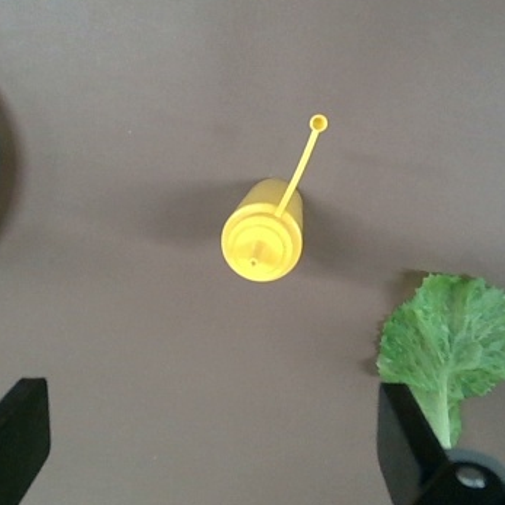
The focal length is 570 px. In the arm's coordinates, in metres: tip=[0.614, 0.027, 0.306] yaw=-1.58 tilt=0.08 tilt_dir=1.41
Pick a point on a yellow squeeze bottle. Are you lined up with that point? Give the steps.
Yellow squeeze bottle: at (262, 235)
Going straight down, the gripper lands at: (255, 268)
Error right in the image ≈ 0.005 m
Error up in the image ≈ 0.019 m
Image right, in the arm's axes = (cos(yaw), sin(yaw)) = (cos(-1.58), sin(-1.58)) = (-0.009, -1.000)
Image up, in the arm's axes = (-sin(yaw), cos(yaw)) = (1.000, -0.009)
Move = error right * image right + error up * image up = 0.005 * (-0.009, -1.000) + 0.019 * (1.000, -0.009) = (0.019, -0.005) m
Target = tip + move = (0.614, 0.027) + (0.019, -0.005) = (0.633, 0.022) m
Length of the move = sqrt(0.019^2 + (-0.005)^2) = 0.01965 m
Lined up (within 0.02 m)? 0.01965 < 0.02, so yes
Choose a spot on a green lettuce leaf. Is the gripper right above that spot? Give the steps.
Green lettuce leaf: at (457, 339)
Going straight down, the gripper lands at: (255, 268)
Error right in the image ≈ 0.154 m
Error up in the image ≈ -0.092 m
Image right, in the arm's axes = (cos(yaw), sin(yaw)) = (cos(-1.58), sin(-1.58)) = (-0.009, -1.000)
Image up, in the arm's axes = (-sin(yaw), cos(yaw)) = (1.000, -0.009)
Move = error right * image right + error up * image up = 0.154 * (-0.009, -1.000) + (-0.092) * (1.000, -0.009) = (-0.093, -0.153) m
Target = tip + move = (0.614, 0.027) + (-0.093, -0.153) = (0.521, -0.126) m
Length of the move = sqrt((-0.093)^2 + (-0.153)^2) = 0.179 m
Lined up (within 0.02 m)? 0.179 >= 0.02, so no
